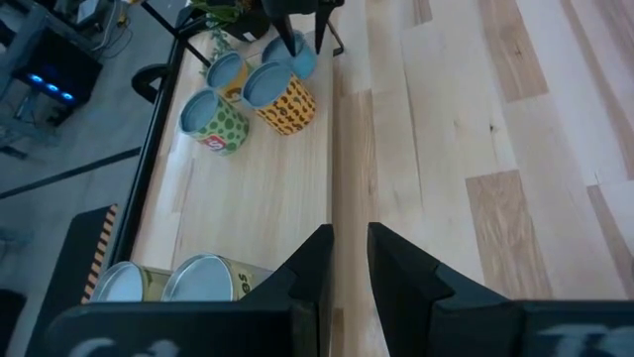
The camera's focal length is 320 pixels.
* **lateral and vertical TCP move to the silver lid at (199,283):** Left by 9.8 centimeters, down by 9.2 centimeters.
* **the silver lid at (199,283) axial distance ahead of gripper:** 9.5 centimeters.
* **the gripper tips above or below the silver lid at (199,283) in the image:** Above.
